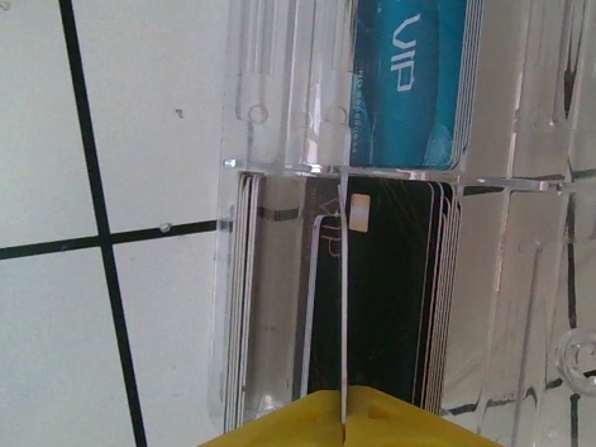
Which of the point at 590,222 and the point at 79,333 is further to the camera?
the point at 590,222

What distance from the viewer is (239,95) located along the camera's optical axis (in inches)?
7.27

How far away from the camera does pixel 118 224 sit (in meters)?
0.181

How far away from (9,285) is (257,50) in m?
0.119

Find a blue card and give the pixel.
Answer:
(413, 50)

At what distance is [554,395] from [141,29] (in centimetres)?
24.1

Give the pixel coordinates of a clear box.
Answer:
(533, 176)

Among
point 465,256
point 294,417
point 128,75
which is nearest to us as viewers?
point 294,417

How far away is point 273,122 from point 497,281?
0.122 m

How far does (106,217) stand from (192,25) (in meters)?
0.074

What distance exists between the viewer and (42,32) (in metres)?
0.169

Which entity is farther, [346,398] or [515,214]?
[515,214]

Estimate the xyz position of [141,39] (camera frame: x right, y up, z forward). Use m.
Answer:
(-0.054, 0.063, 0.176)

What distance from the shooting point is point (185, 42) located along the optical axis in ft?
0.587

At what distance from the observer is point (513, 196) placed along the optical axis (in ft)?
0.709

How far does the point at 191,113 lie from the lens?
18.2cm

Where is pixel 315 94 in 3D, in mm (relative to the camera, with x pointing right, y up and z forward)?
(7, 49, 190)

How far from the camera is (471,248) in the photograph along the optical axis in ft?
0.703

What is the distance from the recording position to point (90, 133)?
176 millimetres
